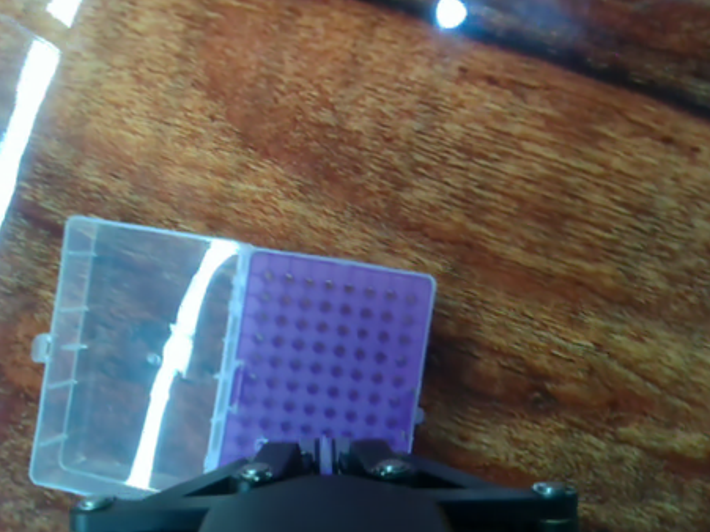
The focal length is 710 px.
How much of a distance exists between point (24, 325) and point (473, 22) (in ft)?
0.870

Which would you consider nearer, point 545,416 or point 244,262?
point 244,262

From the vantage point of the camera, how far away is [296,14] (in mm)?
347

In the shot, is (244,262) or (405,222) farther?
(405,222)

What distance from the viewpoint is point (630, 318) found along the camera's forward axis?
0.352 meters

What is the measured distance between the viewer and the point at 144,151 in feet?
1.138

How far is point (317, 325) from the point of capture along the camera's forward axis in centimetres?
30.4

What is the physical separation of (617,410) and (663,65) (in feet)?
0.555

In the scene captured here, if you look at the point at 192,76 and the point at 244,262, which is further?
the point at 192,76

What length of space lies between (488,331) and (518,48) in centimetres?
13.9

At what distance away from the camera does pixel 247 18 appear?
1.136 feet

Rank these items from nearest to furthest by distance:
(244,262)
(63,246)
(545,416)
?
1. (244,262)
2. (63,246)
3. (545,416)

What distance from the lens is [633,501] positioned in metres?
0.354

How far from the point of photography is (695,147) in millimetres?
351

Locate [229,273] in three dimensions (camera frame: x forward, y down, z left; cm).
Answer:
(34.6, 0.3, 6.2)

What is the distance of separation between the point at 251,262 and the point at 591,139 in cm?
17.7

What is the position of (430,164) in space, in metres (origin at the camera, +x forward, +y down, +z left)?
(0.349, -0.050, -0.037)

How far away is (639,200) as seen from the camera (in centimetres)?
35.1

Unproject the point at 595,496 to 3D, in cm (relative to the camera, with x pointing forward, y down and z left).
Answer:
(35.3, 11.2, -11.7)

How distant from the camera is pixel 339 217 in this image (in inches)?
13.75

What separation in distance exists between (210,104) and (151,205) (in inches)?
2.26

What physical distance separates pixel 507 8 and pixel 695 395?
0.209 meters

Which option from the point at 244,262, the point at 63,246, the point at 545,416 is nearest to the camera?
the point at 244,262
